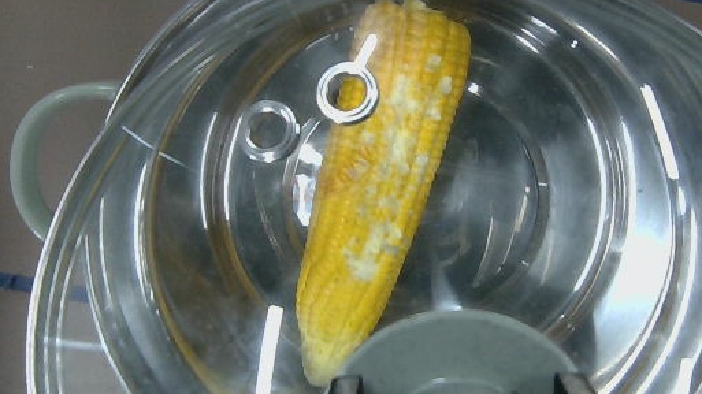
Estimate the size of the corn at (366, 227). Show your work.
True size ≈ 17.0 cm
Edges: (328, 380), (423, 5)
Apparent size = √((423 − 328)² + (380 − 5)²) = 387 px
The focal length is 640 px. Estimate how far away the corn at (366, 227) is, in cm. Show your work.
Distance = focal length × true size ÷ apparent size = 640 × 17.0 ÷ 387 = 28.1 cm
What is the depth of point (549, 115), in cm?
27.7
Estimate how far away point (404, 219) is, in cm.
27.8
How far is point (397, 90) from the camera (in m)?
0.261
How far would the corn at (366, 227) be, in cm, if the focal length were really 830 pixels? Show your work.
Distance = focal length × true size ÷ apparent size = 830 × 17.0 ÷ 387 = 36.5 cm
